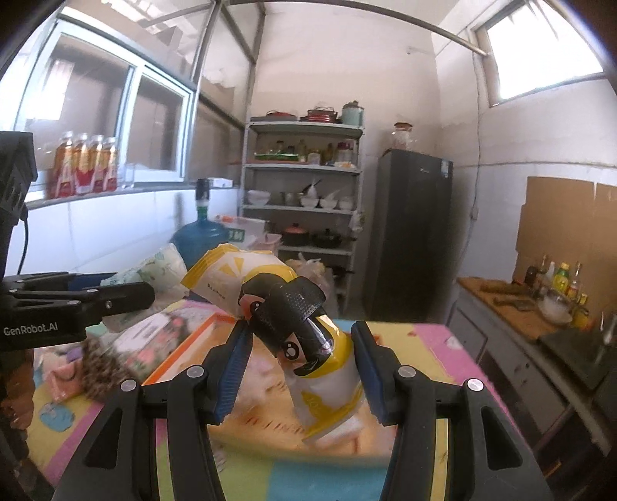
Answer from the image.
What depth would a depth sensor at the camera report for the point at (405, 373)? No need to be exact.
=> 7 cm
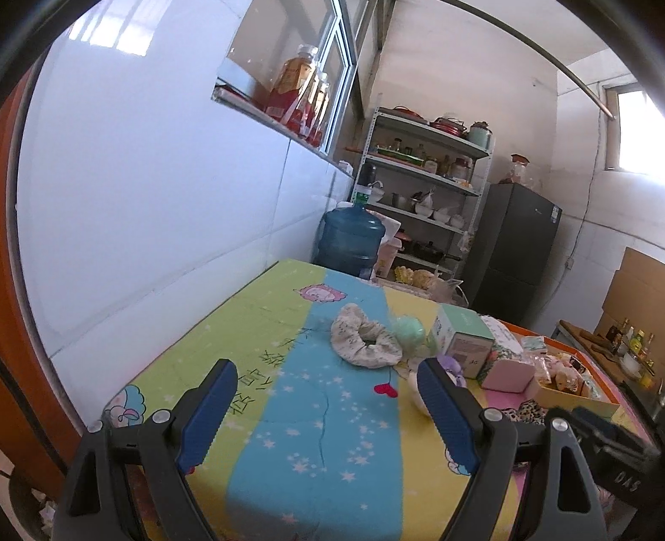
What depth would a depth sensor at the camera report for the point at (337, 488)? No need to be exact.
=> 14 cm
